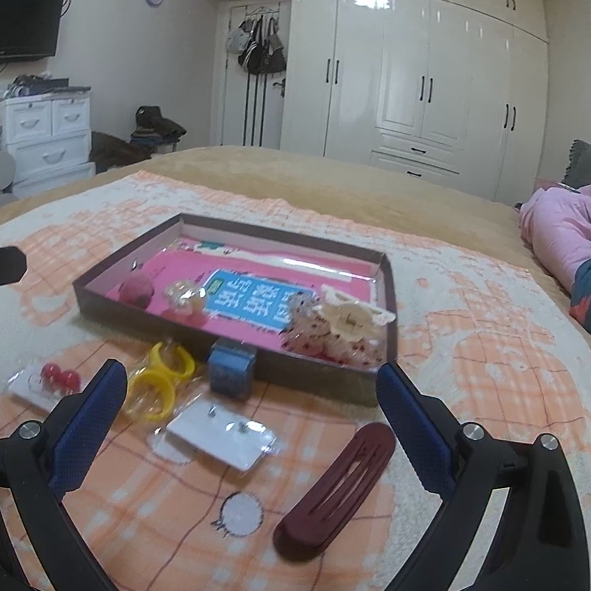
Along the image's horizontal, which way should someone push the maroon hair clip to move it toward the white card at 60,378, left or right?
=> left
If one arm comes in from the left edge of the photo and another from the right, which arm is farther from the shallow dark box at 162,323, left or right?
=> right
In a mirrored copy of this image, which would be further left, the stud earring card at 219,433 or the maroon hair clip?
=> the maroon hair clip
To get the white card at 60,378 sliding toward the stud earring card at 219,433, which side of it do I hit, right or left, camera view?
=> left
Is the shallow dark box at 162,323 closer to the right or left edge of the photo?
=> left
